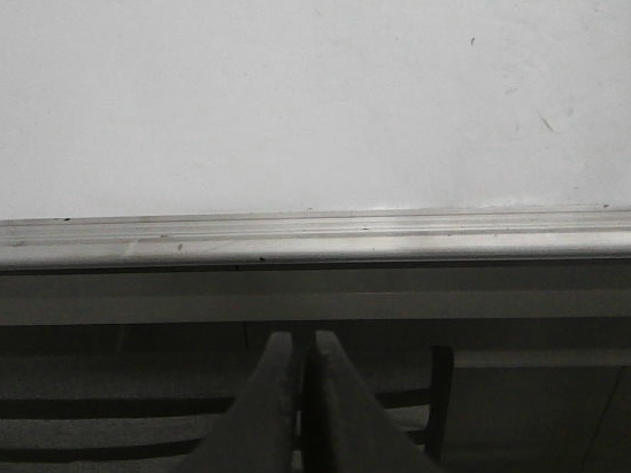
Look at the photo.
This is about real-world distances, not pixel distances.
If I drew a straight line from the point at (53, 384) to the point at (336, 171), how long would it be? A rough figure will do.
22 centimeters
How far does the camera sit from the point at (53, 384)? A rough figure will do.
33 centimeters
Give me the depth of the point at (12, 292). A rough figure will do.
25 centimeters
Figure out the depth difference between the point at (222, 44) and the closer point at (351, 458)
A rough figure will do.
16 centimeters
